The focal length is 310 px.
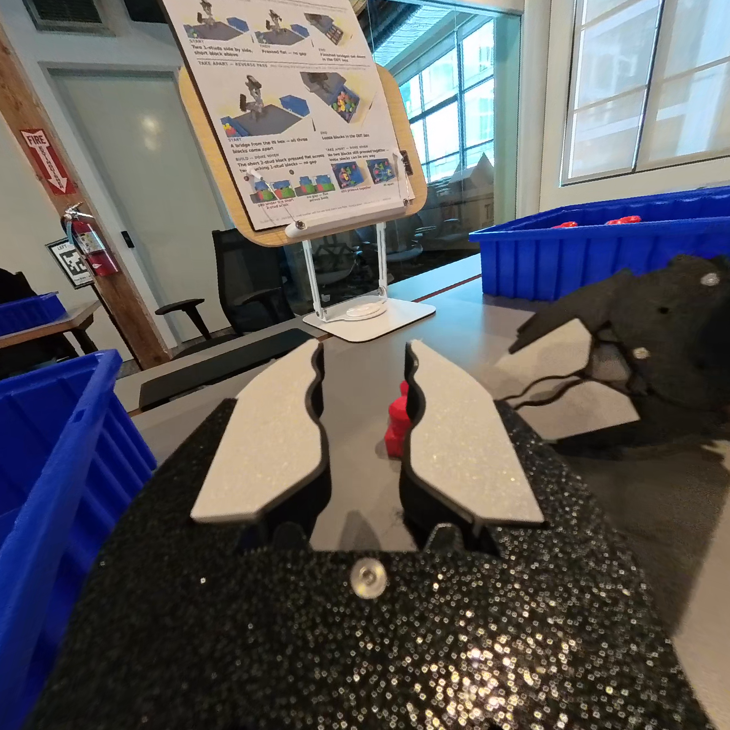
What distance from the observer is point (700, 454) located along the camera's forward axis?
0.184 m

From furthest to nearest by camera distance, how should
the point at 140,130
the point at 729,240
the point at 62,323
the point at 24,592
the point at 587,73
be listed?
the point at 587,73 → the point at 140,130 → the point at 62,323 → the point at 729,240 → the point at 24,592

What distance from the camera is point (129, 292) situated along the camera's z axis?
6.582ft

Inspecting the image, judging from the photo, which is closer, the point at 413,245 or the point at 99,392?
the point at 99,392

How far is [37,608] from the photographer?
7.7cm

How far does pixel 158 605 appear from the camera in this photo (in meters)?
0.049

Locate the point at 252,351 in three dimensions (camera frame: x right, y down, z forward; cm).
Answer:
(-18.3, -2.3, 49.8)

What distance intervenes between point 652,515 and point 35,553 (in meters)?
0.252

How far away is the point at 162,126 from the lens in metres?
2.904

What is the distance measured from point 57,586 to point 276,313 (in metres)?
1.342

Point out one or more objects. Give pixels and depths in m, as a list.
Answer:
- white stand (371,316): 0.522 m
- black strip (221,367): 0.462 m
- red block (396,424): 0.220 m
- blue bin (59,474): 0.115 m

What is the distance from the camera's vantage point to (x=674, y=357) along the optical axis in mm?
152

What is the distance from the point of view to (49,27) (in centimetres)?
234.1

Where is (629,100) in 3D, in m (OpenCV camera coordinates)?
(2.594, -2.591, 3.005)

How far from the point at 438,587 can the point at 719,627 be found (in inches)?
6.15

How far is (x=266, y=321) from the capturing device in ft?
5.404

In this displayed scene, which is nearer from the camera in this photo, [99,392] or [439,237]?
[99,392]

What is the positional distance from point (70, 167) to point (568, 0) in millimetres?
4622
